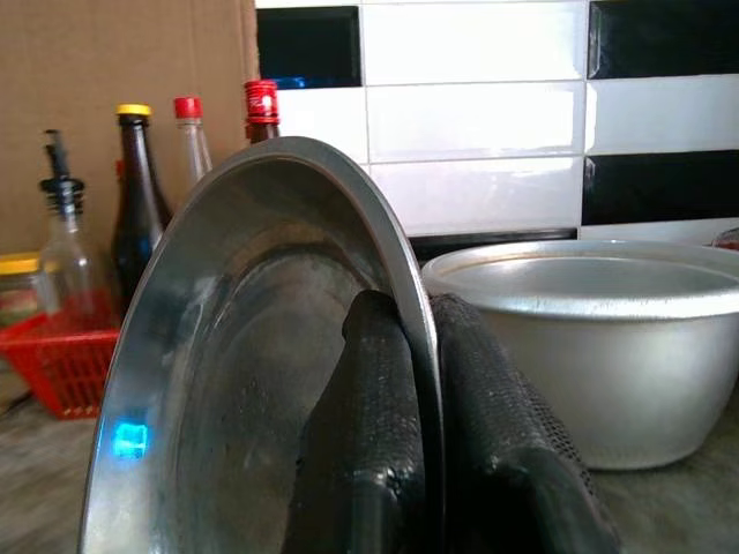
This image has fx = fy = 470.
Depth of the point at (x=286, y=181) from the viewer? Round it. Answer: 14 centimeters
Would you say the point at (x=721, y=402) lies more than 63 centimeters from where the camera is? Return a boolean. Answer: false
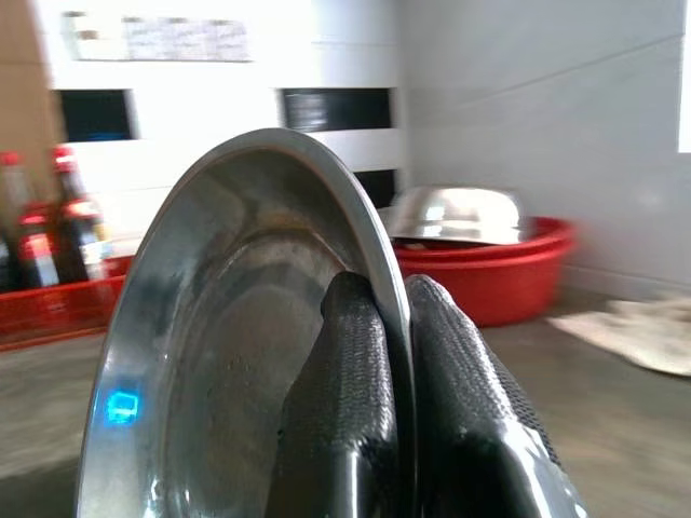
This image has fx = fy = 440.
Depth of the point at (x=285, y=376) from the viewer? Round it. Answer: 15 centimeters
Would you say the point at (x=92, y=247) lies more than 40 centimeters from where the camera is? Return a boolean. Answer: true
